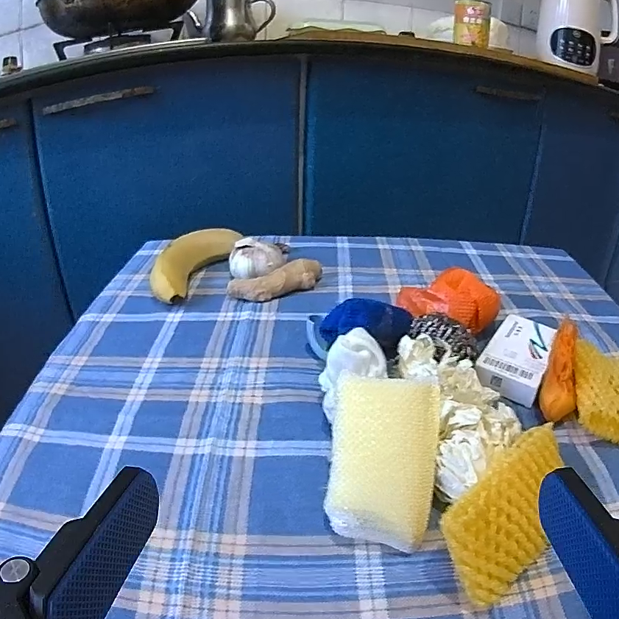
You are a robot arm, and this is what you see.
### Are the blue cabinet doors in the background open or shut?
Shut

### How long is the pale sponge located at [382, 455]? Answer in mm. A rough figure will do. Tell me briefly.
I'd say 83 millimetres.

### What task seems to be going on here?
Probably sorting or picking up items on a table

### Can you tell how far the pale sponge located at [382, 455] is from the camera? Answer in mm. A rough figure will do. Tell me briefly.
215 millimetres, roughly.

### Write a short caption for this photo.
A gripper faces a kitchen table with a plaid cloth, holding a banana, garlic, ginger and a pile of sponges and other small items.

